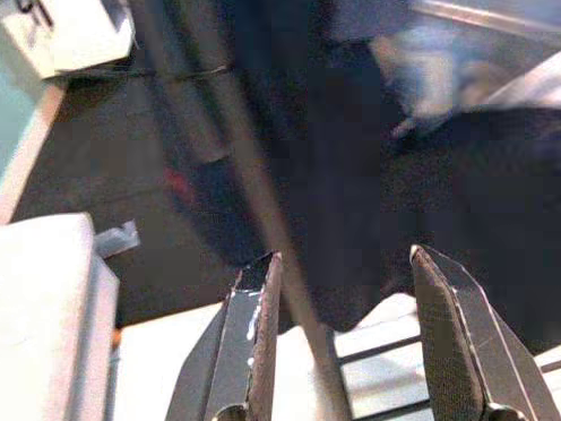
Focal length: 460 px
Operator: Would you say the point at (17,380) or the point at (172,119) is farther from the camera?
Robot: The point at (17,380)
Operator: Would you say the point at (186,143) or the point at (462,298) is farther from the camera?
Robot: The point at (186,143)
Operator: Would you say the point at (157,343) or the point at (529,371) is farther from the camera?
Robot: The point at (157,343)
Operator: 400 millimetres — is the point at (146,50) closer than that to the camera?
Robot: Yes
